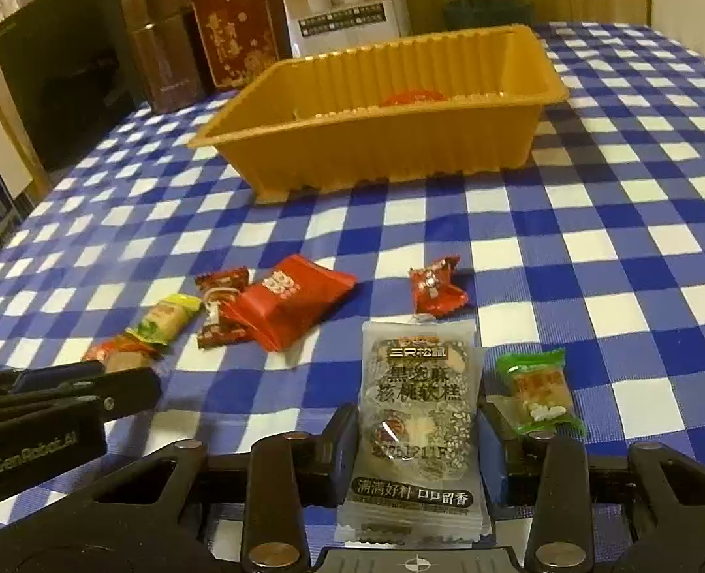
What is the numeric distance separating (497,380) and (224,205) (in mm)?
276

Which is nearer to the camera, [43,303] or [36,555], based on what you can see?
[36,555]

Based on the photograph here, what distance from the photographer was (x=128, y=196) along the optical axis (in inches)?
18.01

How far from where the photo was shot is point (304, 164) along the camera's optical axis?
1.169 ft

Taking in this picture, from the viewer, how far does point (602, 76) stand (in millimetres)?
446

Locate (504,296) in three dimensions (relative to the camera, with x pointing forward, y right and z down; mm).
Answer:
(239, 77, 5)

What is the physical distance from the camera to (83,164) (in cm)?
58.1

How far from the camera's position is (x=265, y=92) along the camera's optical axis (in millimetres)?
444

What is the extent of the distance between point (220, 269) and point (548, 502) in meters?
0.28

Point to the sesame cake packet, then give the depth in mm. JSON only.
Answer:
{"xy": [418, 420], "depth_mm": 133}

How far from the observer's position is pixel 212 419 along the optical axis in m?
0.22

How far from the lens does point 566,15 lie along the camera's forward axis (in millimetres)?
620

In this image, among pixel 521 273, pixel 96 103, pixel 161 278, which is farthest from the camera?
pixel 96 103

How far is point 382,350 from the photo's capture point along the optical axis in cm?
15.2

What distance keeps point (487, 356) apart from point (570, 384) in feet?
0.13

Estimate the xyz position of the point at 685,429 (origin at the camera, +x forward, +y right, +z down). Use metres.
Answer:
(0.156, 0.131, 0.057)

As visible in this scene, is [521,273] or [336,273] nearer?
[521,273]
